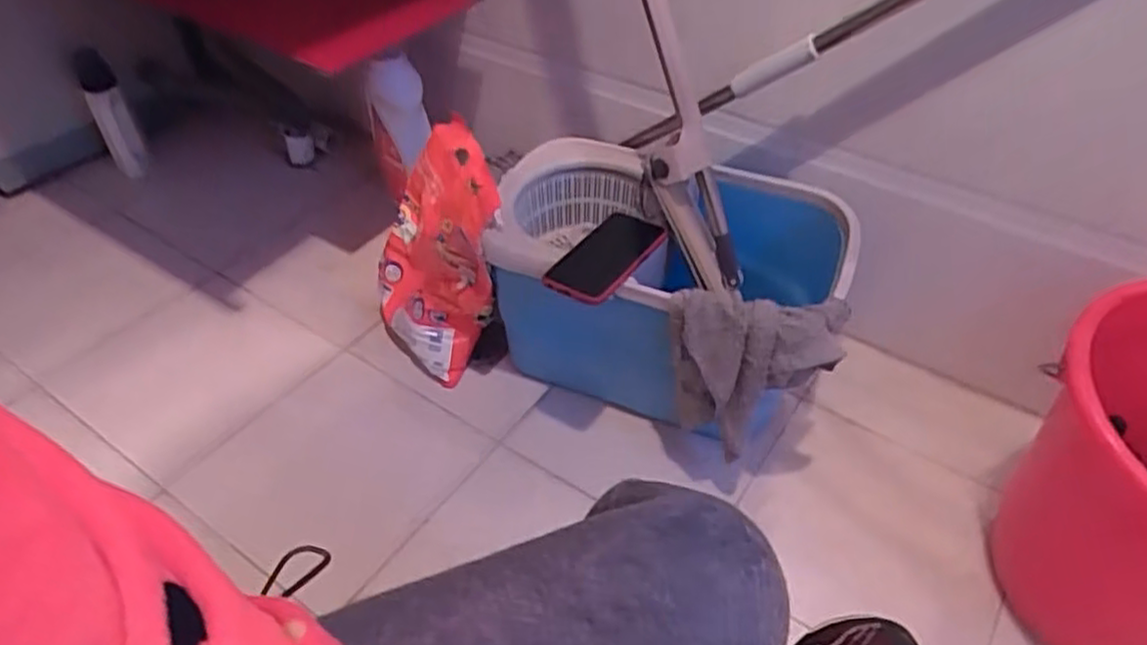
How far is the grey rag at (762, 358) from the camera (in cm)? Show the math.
Edges: (671, 353), (845, 353)
Real size ~ 19.8 cm
Size in pixels = 845 - 671 = 174 px
Focal length ~ 740 px
Distance from the camera = focal length * real size / size in pixels = 740 * 19.8 / 174 = 84.2 cm
